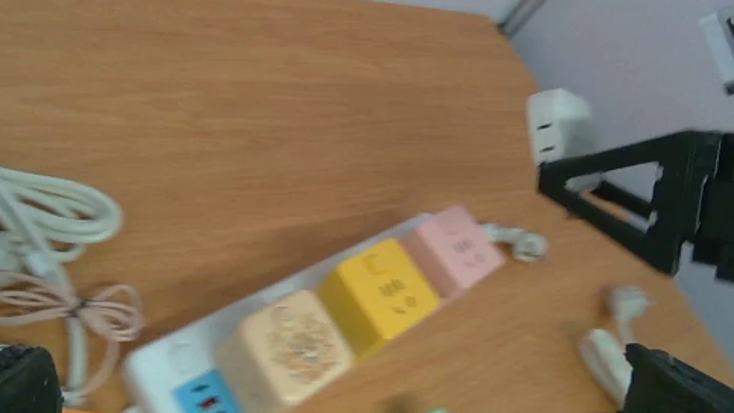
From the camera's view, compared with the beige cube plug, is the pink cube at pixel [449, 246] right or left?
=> Right
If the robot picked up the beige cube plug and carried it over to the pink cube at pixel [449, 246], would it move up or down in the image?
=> Up
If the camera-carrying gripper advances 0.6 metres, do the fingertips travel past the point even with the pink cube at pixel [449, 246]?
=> Yes
